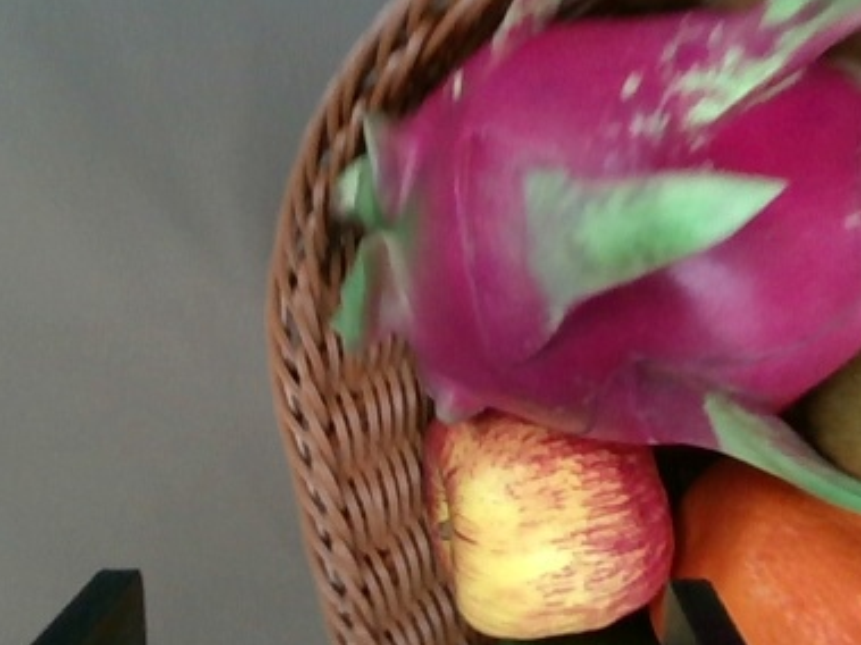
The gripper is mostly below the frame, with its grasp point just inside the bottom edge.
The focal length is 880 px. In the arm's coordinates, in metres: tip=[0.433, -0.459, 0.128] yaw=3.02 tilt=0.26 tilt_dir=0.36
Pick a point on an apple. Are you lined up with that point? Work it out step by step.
Apple: pixel (553, 523)
Where the gripper would land: (472, 500)
Error right in the picture: about 0.020 m
Error up in the picture: about -0.005 m
Picture right, in the arm's axes = (cos(yaw), sin(yaw)) = (cos(3.02), sin(3.02)) = (-0.993, 0.121)
Picture up, in the arm's axes = (-sin(yaw), cos(yaw)) = (-0.121, -0.993)
Move = error right * picture right + error up * picture up = 0.020 * (-0.993, 0.121) + (-0.005) * (-0.121, -0.993) = (-0.019, 0.007) m
New position = tip + move = (0.433, -0.459) + (-0.019, 0.007) = (0.414, -0.452) m
Distance to move = sqrt((-0.019)^2 + 0.007^2) = 0.02025 m
Lined up (within 0.02 m)? 0.02025 >= 0.02, so no
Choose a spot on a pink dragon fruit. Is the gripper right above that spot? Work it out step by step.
Pink dragon fruit: pixel (639, 223)
Where the gripper would land: (472, 500)
Error right in the picture: about 0.040 m
Error up in the picture: about 0.075 m
Picture right, in the arm's axes = (cos(yaw), sin(yaw)) = (cos(3.02), sin(3.02)) = (-0.993, 0.121)
Picture up, in the arm's axes = (-sin(yaw), cos(yaw)) = (-0.121, -0.993)
Move = error right * picture right + error up * picture up = 0.040 * (-0.993, 0.121) + 0.075 * (-0.121, -0.993) = (-0.049, -0.070) m
New position = tip + move = (0.433, -0.459) + (-0.049, -0.070) = (0.384, -0.529) m
Distance to move = sqrt((-0.049)^2 + (-0.070)^2) = 0.085 m
Lined up (within 0.02 m)? 0.085 >= 0.02, so no
